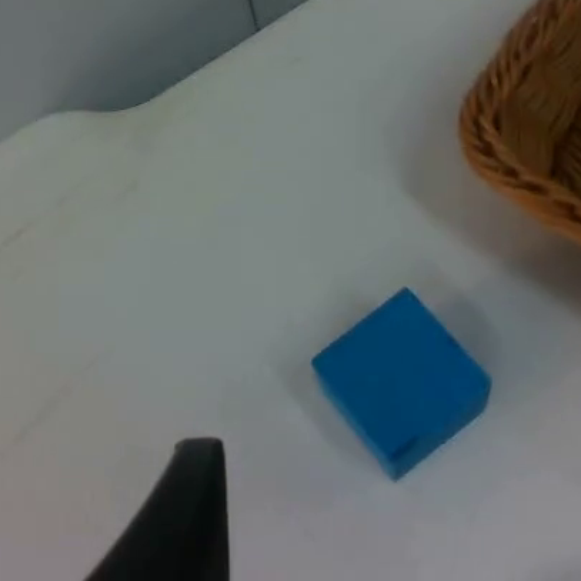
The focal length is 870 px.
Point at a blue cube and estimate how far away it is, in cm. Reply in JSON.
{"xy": [401, 384], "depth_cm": 32.1}
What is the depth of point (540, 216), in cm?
33.6
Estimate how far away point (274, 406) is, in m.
0.38
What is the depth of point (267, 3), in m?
0.51
